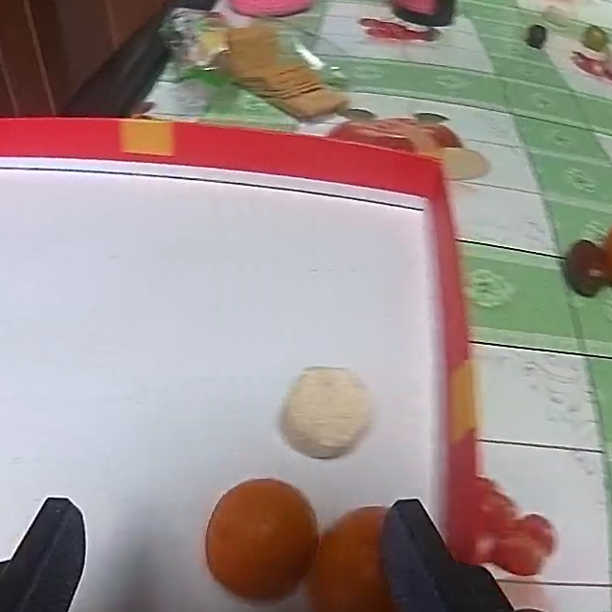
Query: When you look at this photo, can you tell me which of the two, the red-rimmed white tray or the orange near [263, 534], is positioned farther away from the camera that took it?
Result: It's the red-rimmed white tray.
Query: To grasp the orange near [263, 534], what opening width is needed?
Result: 2.8 cm wide.
